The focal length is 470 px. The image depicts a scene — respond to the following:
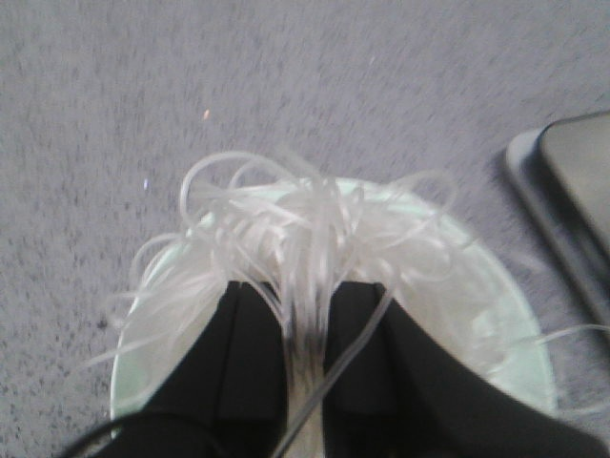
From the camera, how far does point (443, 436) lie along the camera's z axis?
0.06 meters

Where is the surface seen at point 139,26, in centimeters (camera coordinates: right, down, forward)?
(-12.1, -13.2, 34.2)

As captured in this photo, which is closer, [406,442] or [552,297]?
[406,442]

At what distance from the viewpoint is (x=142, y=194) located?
26.3 centimetres

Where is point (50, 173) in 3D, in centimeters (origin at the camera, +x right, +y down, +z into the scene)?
(-14.4, -2.0, 26.7)

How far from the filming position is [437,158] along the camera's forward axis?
0.947ft

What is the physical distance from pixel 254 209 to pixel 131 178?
15.4cm

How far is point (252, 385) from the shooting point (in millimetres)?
79

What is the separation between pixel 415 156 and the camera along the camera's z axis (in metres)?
0.29

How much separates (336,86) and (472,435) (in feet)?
0.93

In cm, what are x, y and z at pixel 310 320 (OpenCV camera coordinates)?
(0.1, 2.6, 10.7)

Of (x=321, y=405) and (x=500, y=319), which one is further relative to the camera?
(x=500, y=319)

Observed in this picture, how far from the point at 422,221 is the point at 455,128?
0.13 metres

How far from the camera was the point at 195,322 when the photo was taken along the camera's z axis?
0.18m

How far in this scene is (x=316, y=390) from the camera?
87mm

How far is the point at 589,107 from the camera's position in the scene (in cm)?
32.0

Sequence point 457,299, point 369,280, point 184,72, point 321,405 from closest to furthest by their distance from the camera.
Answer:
1. point 321,405
2. point 369,280
3. point 457,299
4. point 184,72

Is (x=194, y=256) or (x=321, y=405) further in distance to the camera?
(x=194, y=256)

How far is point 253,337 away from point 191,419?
2.5cm

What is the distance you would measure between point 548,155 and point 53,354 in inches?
10.15

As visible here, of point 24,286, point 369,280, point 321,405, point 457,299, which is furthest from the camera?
point 24,286

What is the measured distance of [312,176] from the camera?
0.898ft

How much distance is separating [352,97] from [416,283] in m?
0.17
